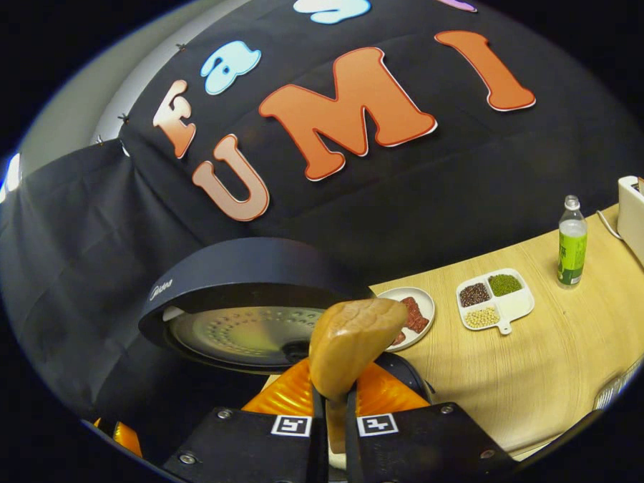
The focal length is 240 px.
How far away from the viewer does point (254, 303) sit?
107 mm

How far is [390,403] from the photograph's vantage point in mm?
73

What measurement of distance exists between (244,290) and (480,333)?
0.443m

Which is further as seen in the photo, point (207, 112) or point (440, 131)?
point (207, 112)

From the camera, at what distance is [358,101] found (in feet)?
1.412

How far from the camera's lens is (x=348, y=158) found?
0.528m

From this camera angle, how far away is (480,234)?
20.13 inches

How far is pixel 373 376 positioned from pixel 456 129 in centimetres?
55.0

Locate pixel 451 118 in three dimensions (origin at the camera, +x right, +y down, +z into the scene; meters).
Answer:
(0.285, -0.321, 0.383)

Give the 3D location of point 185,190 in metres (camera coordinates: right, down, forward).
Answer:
(-0.499, -0.215, 0.711)

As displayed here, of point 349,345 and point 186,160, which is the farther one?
point 186,160

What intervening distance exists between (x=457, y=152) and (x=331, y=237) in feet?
1.444

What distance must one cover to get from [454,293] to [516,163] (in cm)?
40.4

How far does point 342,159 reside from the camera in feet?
1.747

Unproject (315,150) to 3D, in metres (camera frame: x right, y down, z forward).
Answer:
(-0.019, -0.261, 0.537)

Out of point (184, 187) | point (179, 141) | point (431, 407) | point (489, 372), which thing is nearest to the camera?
point (431, 407)

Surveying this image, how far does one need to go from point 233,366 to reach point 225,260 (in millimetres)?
193

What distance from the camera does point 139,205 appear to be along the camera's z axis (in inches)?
29.97

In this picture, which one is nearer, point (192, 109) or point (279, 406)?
point (279, 406)

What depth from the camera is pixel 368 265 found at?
69.1 centimetres

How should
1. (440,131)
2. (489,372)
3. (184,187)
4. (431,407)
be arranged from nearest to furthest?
(431,407) → (489,372) → (440,131) → (184,187)

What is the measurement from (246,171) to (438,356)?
2.344 ft

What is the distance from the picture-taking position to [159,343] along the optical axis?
141 millimetres
